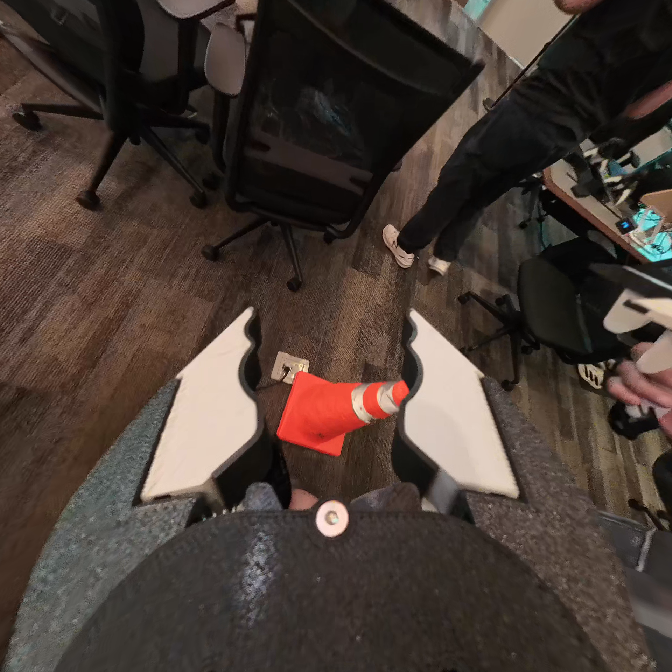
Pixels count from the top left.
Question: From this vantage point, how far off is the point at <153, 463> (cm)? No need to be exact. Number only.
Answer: 6

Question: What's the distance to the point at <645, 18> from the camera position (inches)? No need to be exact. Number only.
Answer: 31

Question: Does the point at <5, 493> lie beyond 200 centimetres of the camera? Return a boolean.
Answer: false

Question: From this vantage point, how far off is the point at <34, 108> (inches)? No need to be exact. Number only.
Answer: 41

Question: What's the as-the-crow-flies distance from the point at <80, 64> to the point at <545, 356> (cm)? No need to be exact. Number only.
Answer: 281

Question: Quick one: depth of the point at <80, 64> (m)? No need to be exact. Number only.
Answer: 0.77

